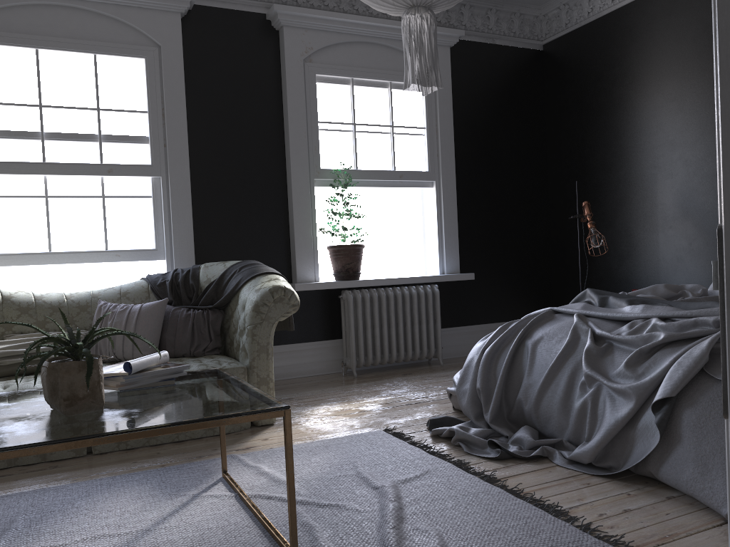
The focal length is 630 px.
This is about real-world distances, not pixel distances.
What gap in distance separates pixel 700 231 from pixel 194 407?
16.7ft

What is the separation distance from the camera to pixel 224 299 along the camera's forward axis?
4.63 metres

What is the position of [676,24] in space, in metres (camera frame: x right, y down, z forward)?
(2.87, -2.41, 5.82)

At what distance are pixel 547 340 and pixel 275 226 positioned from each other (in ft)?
10.3

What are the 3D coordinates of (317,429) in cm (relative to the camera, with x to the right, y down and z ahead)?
(-31, 93, 411)

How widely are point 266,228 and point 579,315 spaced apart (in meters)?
3.26

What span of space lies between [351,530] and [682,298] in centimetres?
289

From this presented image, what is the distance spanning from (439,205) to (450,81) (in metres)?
1.31

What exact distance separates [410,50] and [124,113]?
10.9 ft

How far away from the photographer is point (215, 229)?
5.76 meters

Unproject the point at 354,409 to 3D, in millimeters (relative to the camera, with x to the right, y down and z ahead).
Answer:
(-75, 904, 4611)

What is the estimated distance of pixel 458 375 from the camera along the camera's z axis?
4.27 meters

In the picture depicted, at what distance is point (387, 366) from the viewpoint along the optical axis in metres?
6.49

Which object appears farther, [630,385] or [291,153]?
[291,153]

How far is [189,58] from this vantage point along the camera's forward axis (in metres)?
5.65

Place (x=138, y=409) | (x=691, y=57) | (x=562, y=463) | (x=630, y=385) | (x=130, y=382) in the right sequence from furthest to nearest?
(x=691, y=57) > (x=562, y=463) > (x=630, y=385) > (x=130, y=382) > (x=138, y=409)

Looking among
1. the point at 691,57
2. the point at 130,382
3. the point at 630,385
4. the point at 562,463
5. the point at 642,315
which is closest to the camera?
the point at 130,382

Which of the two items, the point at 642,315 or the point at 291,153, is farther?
the point at 291,153

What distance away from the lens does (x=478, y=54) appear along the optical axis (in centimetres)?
700

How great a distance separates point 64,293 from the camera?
187 inches

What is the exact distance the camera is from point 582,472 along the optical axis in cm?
304

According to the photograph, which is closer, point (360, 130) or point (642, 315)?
point (642, 315)

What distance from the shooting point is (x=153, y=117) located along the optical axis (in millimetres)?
5417
